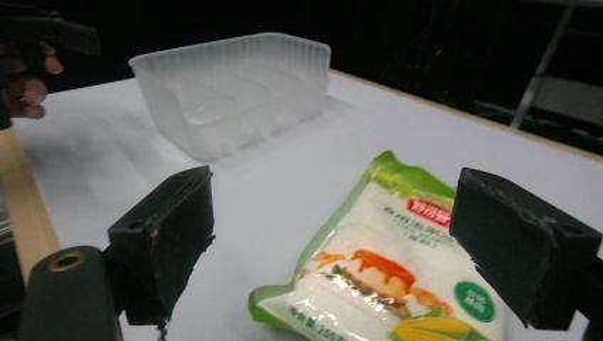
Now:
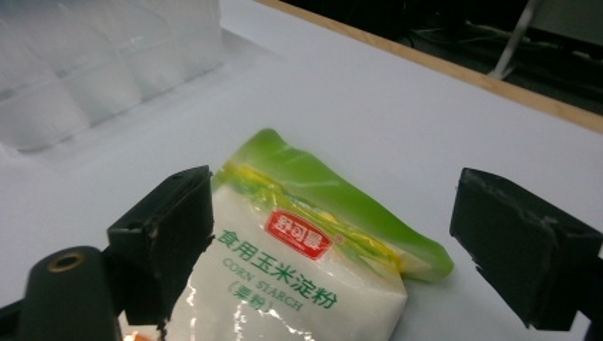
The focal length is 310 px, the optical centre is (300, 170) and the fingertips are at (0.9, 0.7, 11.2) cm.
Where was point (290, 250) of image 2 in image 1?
[429, 221]
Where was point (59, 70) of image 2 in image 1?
[228, 108]
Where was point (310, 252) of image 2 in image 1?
[441, 223]
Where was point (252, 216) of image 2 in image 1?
[396, 201]
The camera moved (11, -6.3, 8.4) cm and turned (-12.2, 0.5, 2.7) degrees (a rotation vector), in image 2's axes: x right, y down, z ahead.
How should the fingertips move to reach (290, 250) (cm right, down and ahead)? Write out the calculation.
Match in image 1: (429, 221)
Lens distortion: small
Corrected for the turn = (429, 221) rotated by (12.2, -0.5, -2.7) degrees = (425, 149)
Parallax in x = 425 - 290 = 135 px
Pixels from centre = 425 - 300 = 125 px
Depth = (focal length · move right - pixels from centre · move ahead) / parallax = (310 · 11 - 125 · 8.4) / 135 = (3410 - 1050) / 135 = 2360 / 135 = 17.5 cm
Right of the camera = (x - centre x) · depth / focal length = (290 - 300) · 17.5 / 310 = -0.6 cm
Down from the camera = (y - centre y) · depth / focal length = (250 - 170) · 17.5 / 310 = 4.5 cm
Offset = (right, down, depth) - fingertips = (-0.6, 4.5, 17.5) - (0.9, 0.7, 11.2) = (-1.5, 3.8, 6.3) cm
Would closing now pinch that exact spot? no
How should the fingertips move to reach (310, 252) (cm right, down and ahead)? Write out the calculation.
Match in image 1: (441, 223)
Lens distortion: small
Corrected for the turn = (441, 223) rotated by (12.2, -0.5, -2.7) degrees = (437, 150)
Parallax in x = 437 - 310 = 127 px
Pixels from centre = 437 - 300 = 137 px
Depth = (focal length · move right - pixels from centre · move ahead) / parallax = (310 · 11 - 137 · 8.4) / 127 = (3410 - 1150.8) / 127 = 2259.2 / 127 = 17.8 cm
Right of the camera = (x - centre x) · depth / focal length = (310 - 300) · 17.8 / 310 = 0.6 cm
Down from the camera = (y - centre y) · depth / focal length = (252 - 170) · 17.8 / 310 = 4.7 cm
Offset = (right, down, depth) - fingertips = (0.6, 4.7, 17.8) - (0.9, 0.7, 11.2) = (-0.3, 4.0, 6.6) cm
Would closing now pinch that exact spot? no
